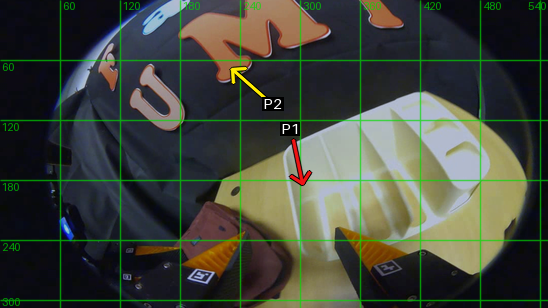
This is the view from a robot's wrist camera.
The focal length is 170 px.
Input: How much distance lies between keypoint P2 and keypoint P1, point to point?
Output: 17.2 inches.
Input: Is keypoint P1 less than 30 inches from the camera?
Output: Yep.
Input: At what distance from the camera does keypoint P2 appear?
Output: 17.6 inches.
